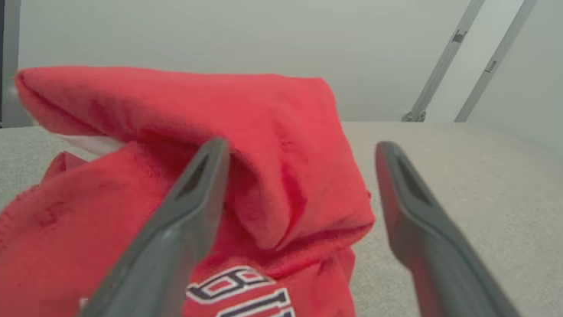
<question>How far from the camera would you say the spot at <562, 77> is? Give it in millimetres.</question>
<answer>The camera is 727 millimetres from the spot at <562, 77>.</answer>
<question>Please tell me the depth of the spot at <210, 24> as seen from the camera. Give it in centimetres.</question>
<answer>Somewhere near 66 centimetres.</answer>
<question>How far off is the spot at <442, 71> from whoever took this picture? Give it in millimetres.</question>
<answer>Somewhere near 1085 millimetres.</answer>
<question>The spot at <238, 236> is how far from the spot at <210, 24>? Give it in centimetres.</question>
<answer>approx 61 centimetres</answer>
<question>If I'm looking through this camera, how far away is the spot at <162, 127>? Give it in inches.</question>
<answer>Approximately 5 inches.</answer>
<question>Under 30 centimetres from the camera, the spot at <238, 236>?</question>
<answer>Yes.</answer>
